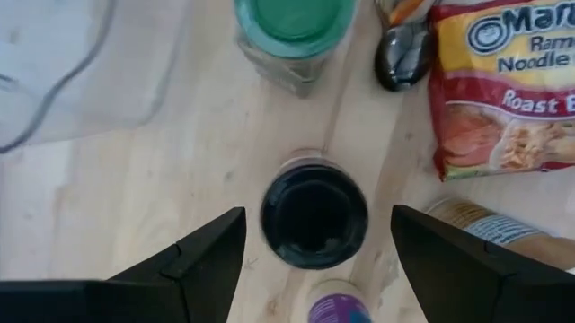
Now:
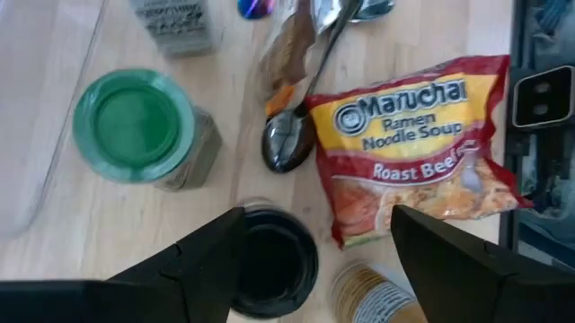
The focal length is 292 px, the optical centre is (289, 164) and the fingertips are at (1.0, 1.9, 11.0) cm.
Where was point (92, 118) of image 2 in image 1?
out of view
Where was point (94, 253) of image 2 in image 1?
[203, 152]
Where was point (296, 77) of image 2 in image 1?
out of view
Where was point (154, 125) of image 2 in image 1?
out of view
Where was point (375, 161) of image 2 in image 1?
[508, 86]
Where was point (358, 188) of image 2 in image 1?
[480, 116]
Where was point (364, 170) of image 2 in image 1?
[492, 96]
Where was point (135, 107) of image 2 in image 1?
out of view
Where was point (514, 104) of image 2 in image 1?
out of view
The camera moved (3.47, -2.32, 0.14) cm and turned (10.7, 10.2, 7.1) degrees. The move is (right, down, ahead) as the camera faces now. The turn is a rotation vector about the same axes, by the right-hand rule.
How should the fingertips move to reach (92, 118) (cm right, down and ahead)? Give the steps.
Match in image 1: out of view, so can't triangulate
Depth ≈ 10.5 cm
Right of the camera = (x - centre x) × depth / focal length = (92 - 289) × 10.5 / 292 = -7.1 cm
Down from the camera = (y - centre y) × depth / focal length = (118 - 164) × 10.5 / 292 = -1.7 cm
Offset = (right, down, depth) - fingertips = (-7.1, -1.7, 10.5) - (1.0, 1.9, 11.0) = (-8.1, -3.6, -0.5) cm
Between the fingers? no
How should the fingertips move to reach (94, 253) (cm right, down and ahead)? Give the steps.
Match in image 1: (203, 152)
Lens distortion: small
Without the rotation = (203, 152) rotated by (-10.7, -10.2, -7.1) degrees = (144, 223)
Parallax in x = 144 - 94 = 50 px
Pixels from centre = 144 - 289 = -145 px
Depth = (focal length × move right - pixels from centre × move ahead) / parallax = (292 × 3.47 - (-145) × 0.14) / 50 = (1013.24 - (-20.3)) / 50 = 1033.54 / 50 = 20.7 cm
Right of the camera ≈ -14.1 cm
Down from the camera ≈ 6.4 cm
Offset = (right, down, depth) - fingertips = (-14.1, 6.4, 20.7) - (1.0, 1.9, 11.0) = (-15.1, 4.5, 9.7) cm
Between the fingers? no
